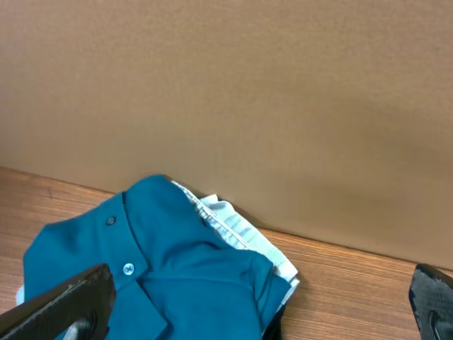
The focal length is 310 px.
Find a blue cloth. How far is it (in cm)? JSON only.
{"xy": [202, 291], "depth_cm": 31.7}
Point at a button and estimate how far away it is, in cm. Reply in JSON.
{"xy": [128, 267], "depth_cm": 31.6}
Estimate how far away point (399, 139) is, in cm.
27.0
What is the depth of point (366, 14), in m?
0.19
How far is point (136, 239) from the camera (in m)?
0.33
